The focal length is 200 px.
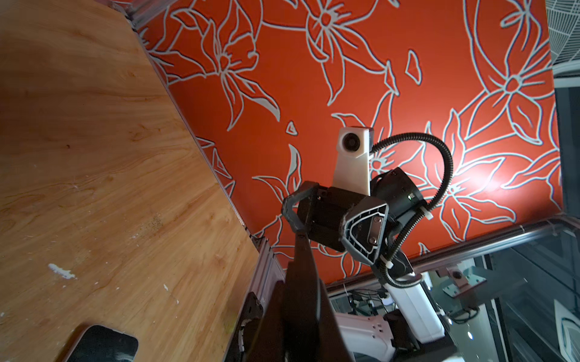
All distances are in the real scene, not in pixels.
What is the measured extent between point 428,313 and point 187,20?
843 mm

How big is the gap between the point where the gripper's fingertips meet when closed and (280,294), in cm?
1.6

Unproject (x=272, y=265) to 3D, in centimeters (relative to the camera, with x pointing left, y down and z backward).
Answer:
(8.0, 30.3, -72.3)

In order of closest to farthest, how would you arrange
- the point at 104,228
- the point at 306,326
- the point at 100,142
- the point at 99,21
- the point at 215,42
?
1. the point at 306,326
2. the point at 104,228
3. the point at 100,142
4. the point at 99,21
5. the point at 215,42

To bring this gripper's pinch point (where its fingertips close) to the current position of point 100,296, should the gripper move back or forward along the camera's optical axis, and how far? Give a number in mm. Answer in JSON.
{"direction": "forward", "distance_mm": 169}

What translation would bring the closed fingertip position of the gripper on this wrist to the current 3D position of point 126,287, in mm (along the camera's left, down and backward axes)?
(241, 102, -197)

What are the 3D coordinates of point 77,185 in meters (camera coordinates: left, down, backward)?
(0.303, 0.015, -0.283)

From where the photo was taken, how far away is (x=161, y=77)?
1.985 ft

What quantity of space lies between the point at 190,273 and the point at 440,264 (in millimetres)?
776

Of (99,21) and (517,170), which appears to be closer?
(99,21)

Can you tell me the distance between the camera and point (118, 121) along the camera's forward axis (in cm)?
37.7

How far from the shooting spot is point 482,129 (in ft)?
1.90

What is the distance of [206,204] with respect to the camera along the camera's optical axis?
51.7 cm

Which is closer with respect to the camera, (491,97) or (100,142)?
(100,142)

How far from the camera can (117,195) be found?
327mm

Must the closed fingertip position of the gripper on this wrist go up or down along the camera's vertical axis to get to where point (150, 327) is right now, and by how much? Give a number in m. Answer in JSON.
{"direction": "down", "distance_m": 0.162}

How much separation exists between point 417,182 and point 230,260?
593 mm

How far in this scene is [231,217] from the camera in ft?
1.95

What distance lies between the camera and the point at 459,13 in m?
0.50

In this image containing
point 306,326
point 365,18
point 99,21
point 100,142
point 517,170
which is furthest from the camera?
point 517,170

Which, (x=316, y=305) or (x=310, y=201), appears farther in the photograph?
(x=310, y=201)

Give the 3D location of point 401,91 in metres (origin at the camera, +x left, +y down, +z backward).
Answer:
(-0.297, -0.214, -0.567)

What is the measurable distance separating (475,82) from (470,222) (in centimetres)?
41.0

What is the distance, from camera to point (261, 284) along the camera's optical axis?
2.007 ft

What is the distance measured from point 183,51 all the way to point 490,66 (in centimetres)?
83.6

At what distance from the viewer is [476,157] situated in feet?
1.98

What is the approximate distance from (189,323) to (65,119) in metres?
0.36
